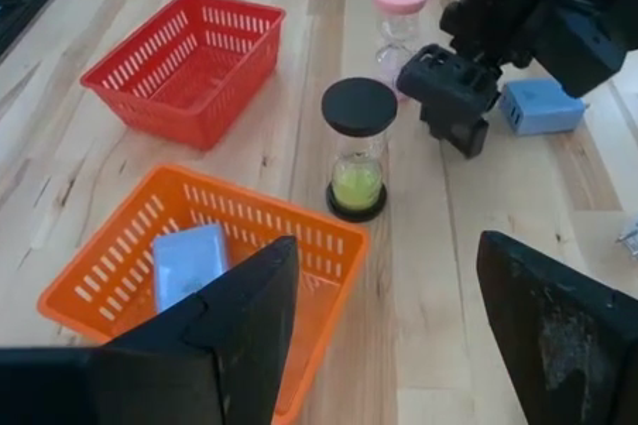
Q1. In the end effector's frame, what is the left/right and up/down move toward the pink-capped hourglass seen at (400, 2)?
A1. right by 2.6 centimetres, then up by 6.1 centimetres

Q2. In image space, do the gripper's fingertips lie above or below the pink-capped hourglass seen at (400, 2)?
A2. below

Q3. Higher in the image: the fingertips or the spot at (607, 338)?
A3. the fingertips

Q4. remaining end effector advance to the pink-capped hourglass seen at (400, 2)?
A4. about 28.3 centimetres

